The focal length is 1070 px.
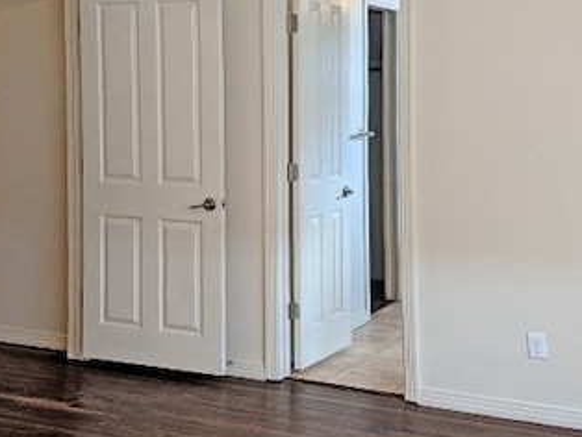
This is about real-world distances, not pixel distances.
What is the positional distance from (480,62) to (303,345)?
5.74 ft

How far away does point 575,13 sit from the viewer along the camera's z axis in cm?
451

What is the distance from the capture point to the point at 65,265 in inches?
234

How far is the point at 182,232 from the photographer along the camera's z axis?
213 inches

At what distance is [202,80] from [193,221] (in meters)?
0.70

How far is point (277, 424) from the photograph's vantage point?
464cm

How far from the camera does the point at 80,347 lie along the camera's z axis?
5.78 m

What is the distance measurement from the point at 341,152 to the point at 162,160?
1.09m

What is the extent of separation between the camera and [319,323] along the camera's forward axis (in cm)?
572

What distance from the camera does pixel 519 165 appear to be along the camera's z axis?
467cm

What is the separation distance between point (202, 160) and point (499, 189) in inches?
58.6

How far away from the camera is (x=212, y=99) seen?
527cm

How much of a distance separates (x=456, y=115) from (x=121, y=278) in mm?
1967

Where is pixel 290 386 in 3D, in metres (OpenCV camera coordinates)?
(0.00, 0.83, 5.30)

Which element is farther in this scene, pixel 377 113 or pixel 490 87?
pixel 377 113

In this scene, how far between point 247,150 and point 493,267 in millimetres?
1384

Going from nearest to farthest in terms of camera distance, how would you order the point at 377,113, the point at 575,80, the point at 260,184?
the point at 575,80 < the point at 260,184 < the point at 377,113

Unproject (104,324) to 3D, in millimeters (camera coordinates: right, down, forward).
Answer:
(-987, 565, 5644)

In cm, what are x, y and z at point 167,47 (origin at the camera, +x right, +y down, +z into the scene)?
(-61, -85, 532)

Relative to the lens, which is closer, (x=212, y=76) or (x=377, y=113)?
(x=212, y=76)

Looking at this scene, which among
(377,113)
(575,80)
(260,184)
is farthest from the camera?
(377,113)

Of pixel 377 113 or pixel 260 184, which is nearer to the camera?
pixel 260 184

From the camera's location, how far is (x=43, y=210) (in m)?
5.99
